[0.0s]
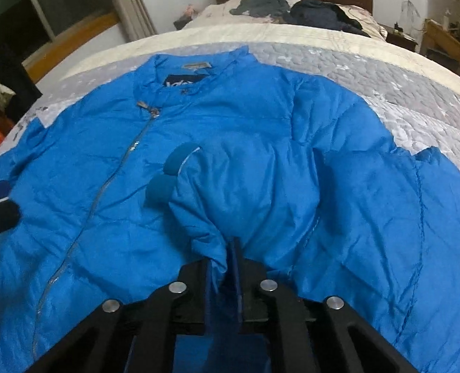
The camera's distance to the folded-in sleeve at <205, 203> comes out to 121 mm.
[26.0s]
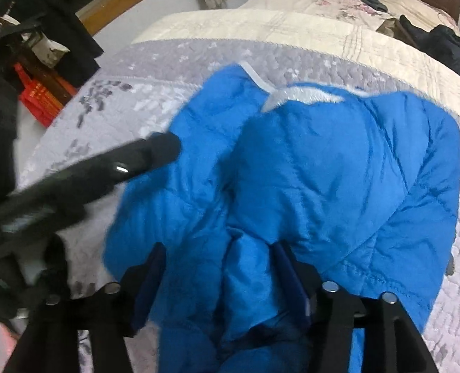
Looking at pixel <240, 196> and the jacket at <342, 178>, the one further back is pixel <240, 196>.
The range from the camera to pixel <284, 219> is 123 mm.
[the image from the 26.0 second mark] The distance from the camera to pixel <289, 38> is 321 mm.
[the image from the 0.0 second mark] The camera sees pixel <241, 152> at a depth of 130 mm.
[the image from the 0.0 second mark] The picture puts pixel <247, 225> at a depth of 120 mm.
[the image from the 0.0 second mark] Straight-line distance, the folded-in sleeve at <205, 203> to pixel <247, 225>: 26 mm.
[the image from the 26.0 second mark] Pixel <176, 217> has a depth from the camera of 158 mm.
